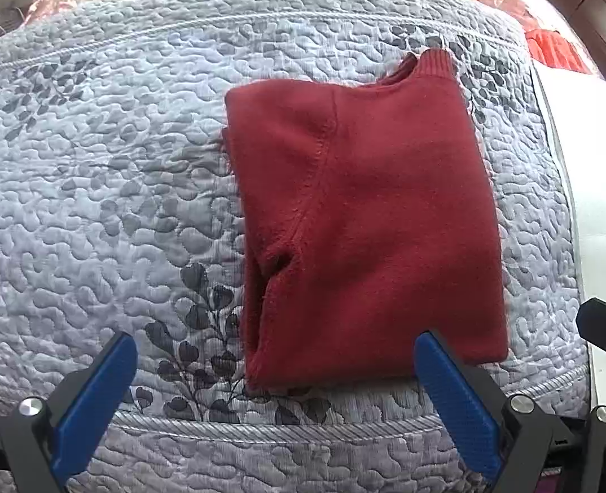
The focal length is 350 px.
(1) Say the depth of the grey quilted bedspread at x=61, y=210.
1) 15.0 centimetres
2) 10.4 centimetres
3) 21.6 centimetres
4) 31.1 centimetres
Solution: 4
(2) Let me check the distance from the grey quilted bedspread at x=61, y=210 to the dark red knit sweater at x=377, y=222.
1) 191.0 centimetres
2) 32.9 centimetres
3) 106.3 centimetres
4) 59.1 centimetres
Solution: 2
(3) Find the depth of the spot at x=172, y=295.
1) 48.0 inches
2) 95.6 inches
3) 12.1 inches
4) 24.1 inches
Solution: 3
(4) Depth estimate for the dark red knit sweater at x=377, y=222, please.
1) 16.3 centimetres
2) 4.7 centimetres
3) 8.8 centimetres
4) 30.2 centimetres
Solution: 4
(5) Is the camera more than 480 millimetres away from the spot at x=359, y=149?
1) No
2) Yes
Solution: 1
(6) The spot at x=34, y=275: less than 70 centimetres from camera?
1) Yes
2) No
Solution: 1
